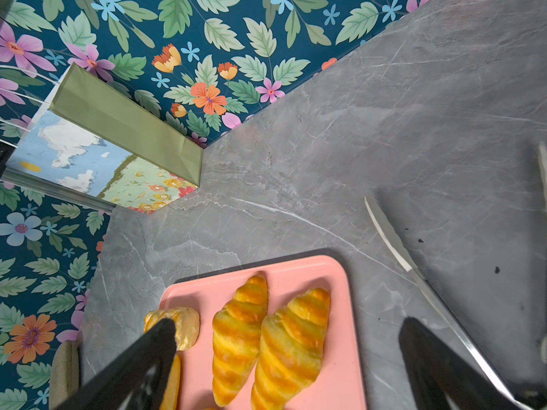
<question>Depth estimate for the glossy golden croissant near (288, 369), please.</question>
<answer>The glossy golden croissant near (288, 369) sits about 0.240 m away.</answer>
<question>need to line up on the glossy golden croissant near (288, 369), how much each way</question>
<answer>Move 0.003 m right and 0.170 m down to align with the glossy golden croissant near (288, 369).</answer>
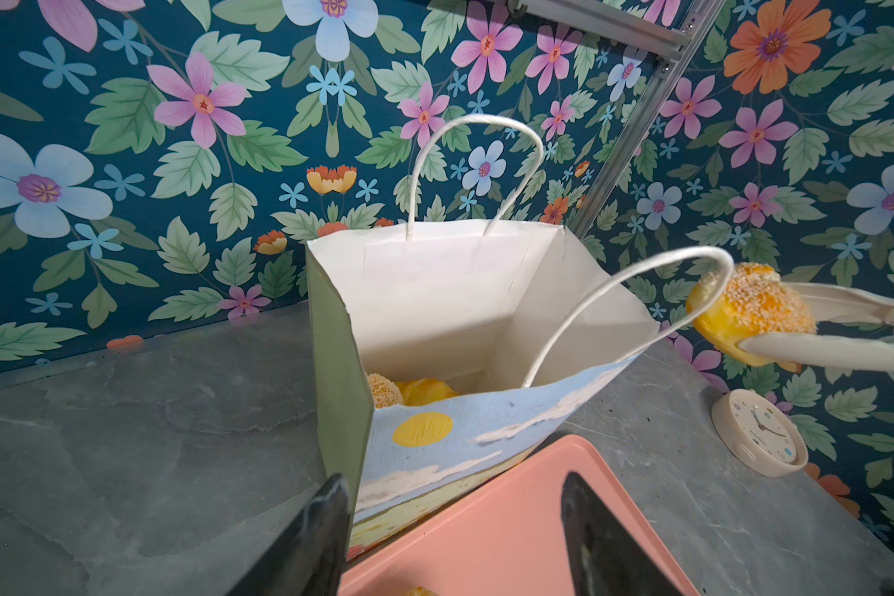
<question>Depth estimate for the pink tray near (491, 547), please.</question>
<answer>The pink tray near (491, 547) sits about 0.351 m away.</answer>
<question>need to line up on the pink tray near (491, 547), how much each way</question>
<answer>Move 0.040 m right and 0.287 m down to align with the pink tray near (491, 547).</answer>
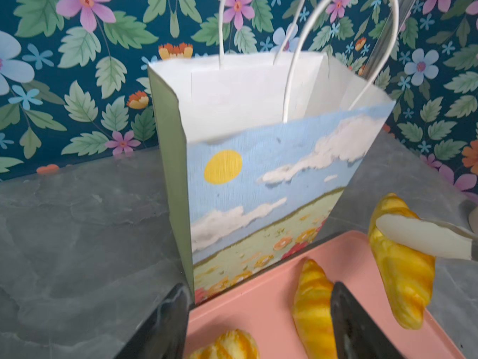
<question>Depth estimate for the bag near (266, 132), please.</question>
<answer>The bag near (266, 132) sits about 0.167 m away.</answer>
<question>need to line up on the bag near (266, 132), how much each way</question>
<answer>Move 0.006 m right and 0.029 m up to align with the bag near (266, 132).</answer>
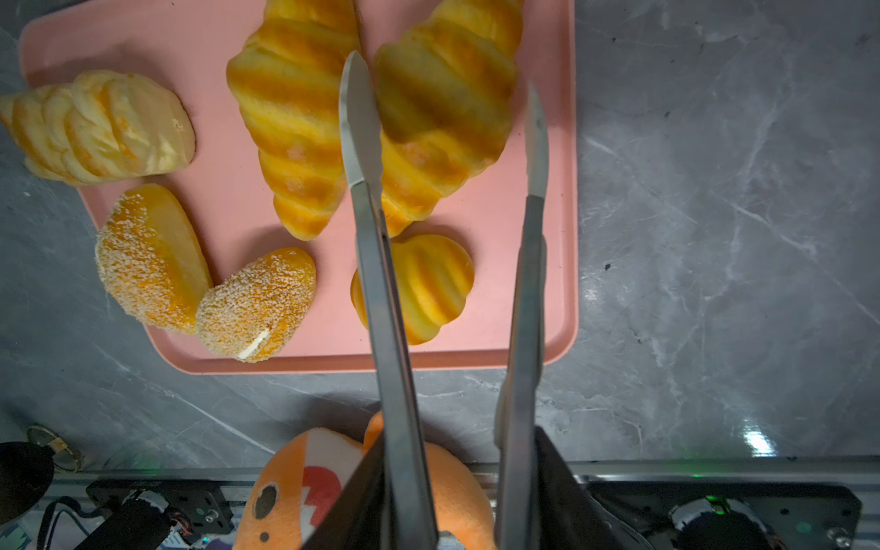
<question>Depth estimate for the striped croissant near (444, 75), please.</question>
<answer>The striped croissant near (444, 75) sits about 0.151 m away.</answer>
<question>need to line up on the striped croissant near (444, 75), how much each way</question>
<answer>Move 0.006 m left and 0.097 m up to align with the striped croissant near (444, 75).</answer>
